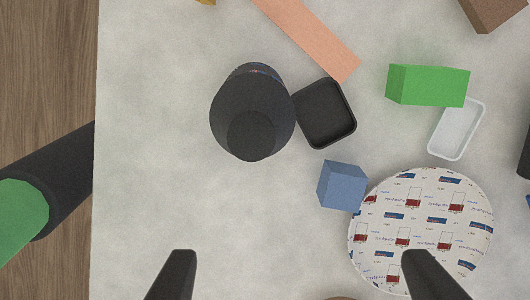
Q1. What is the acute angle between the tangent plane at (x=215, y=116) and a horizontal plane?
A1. about 62 degrees

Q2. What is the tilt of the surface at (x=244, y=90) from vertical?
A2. about 28 degrees

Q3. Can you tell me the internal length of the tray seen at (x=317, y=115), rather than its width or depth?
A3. about 6.1 centimetres

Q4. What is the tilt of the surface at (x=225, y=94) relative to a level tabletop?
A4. about 62 degrees

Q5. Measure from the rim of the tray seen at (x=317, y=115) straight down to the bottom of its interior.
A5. about 1.3 centimetres

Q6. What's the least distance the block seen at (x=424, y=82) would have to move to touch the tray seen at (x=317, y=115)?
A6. about 4.0 centimetres

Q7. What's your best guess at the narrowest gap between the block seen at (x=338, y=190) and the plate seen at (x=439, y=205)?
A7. about 0.8 centimetres

